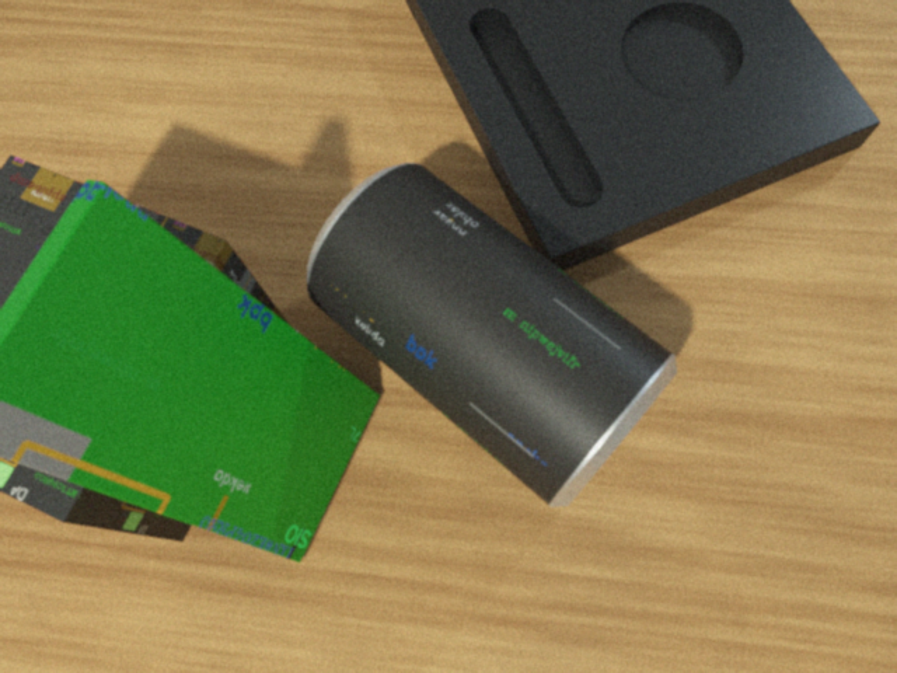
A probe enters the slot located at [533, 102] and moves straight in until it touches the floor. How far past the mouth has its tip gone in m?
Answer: about 0.010 metres
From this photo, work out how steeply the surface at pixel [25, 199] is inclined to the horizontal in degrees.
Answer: about 0°
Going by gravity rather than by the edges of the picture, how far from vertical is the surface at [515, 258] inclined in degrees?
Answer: about 56°
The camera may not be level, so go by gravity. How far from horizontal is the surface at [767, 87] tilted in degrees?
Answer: about 0°
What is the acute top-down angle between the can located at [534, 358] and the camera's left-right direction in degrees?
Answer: about 41°
